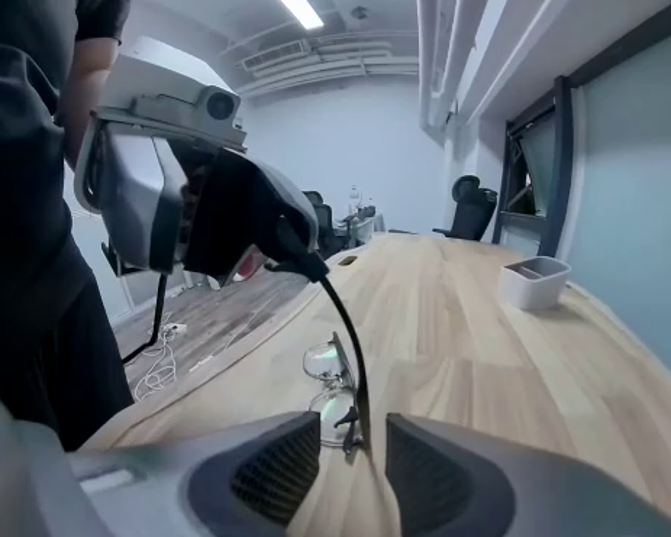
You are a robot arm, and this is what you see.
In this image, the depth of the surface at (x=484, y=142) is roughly 70.0 inches.
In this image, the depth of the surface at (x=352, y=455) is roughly 4.9 inches.
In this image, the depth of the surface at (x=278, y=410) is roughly 6.6 inches.
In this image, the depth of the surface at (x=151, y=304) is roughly 81.9 inches.
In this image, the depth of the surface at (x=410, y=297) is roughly 15.4 inches.
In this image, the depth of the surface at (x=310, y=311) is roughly 13.8 inches.
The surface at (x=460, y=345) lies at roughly 9.6 inches from the camera.
